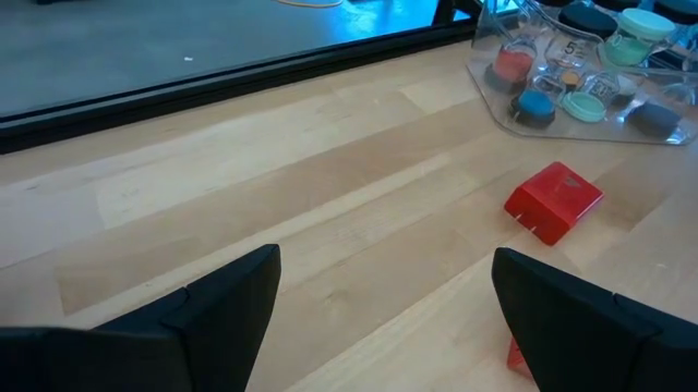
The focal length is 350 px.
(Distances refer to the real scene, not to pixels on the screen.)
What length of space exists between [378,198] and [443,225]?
52mm

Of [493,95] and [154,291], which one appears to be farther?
[493,95]

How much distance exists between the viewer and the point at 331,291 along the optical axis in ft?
0.706

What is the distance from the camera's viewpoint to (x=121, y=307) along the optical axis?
0.630 ft

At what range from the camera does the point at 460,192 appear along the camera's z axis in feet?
0.932

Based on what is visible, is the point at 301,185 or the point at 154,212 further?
the point at 301,185

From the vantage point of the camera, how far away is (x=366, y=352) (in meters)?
0.195

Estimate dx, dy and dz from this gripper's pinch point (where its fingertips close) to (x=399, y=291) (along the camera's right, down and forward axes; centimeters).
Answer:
(2.0, 3.9, 11.2)

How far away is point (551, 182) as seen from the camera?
26.9cm

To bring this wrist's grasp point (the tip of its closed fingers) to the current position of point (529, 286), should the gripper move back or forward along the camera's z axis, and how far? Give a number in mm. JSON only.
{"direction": "back", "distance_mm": 23}

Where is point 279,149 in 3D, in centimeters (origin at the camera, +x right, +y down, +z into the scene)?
(-5.9, -4.0, 28.7)

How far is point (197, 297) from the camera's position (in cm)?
7.0

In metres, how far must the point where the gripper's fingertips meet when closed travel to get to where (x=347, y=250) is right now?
0.127

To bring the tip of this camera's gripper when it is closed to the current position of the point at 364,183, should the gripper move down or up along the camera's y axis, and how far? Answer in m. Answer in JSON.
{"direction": "up", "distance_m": 0.032}

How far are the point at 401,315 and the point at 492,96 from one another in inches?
10.74

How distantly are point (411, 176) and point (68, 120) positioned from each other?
0.264m

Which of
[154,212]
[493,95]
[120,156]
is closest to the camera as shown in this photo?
[154,212]

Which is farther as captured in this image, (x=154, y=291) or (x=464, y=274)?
(x=464, y=274)

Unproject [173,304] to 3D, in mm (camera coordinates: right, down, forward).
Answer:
(-34, 20, 67)

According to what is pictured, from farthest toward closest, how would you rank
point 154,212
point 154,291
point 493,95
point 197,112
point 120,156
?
point 493,95
point 197,112
point 120,156
point 154,212
point 154,291

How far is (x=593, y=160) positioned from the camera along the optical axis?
0.337 metres

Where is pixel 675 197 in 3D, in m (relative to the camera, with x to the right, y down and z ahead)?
(0.293, -0.002, 0.317)

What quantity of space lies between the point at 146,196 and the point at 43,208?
0.060m

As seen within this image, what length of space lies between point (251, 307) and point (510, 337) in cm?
18.4

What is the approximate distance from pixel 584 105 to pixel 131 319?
17.08 inches

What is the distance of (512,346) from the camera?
207 mm

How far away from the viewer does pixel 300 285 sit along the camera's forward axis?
215 millimetres
